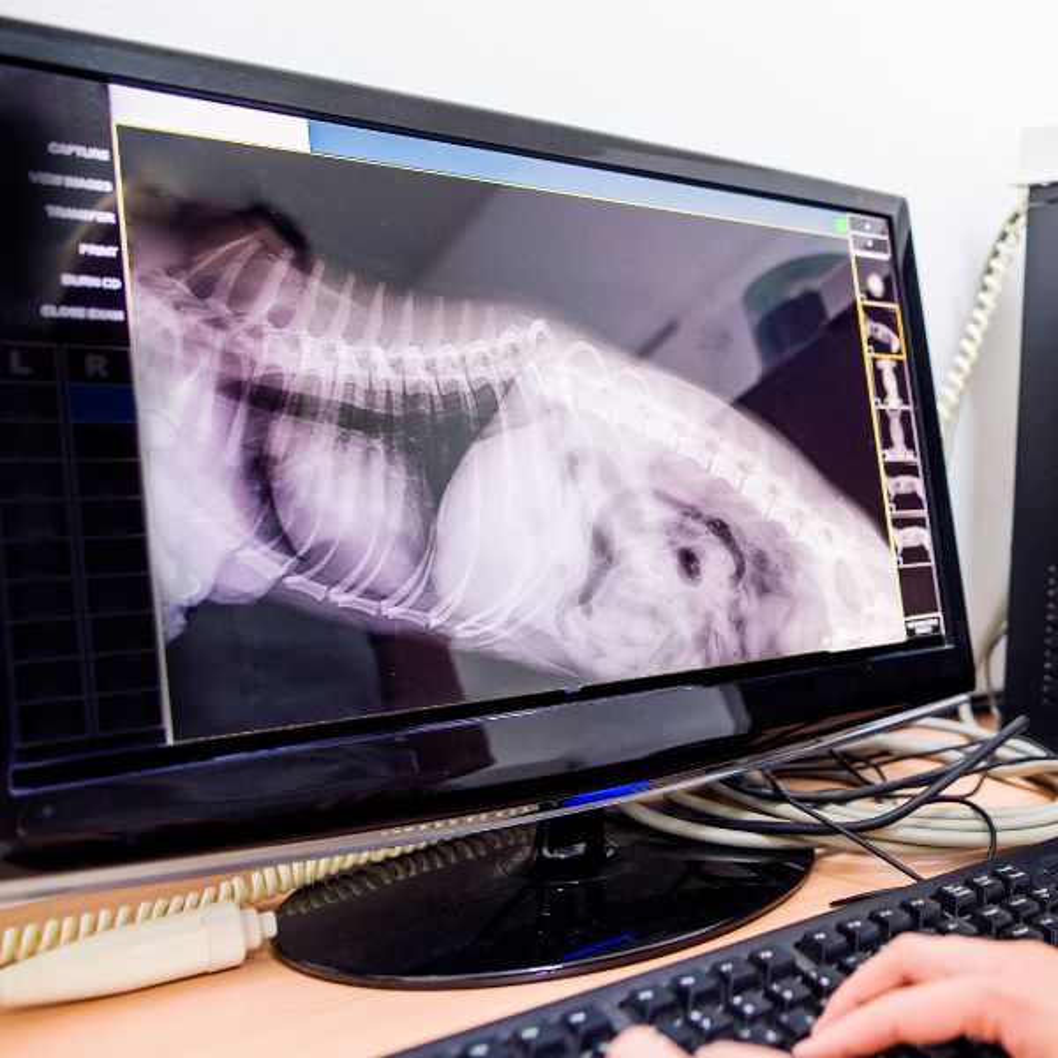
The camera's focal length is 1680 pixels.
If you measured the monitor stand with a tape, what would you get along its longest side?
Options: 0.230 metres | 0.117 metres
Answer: 0.230 metres
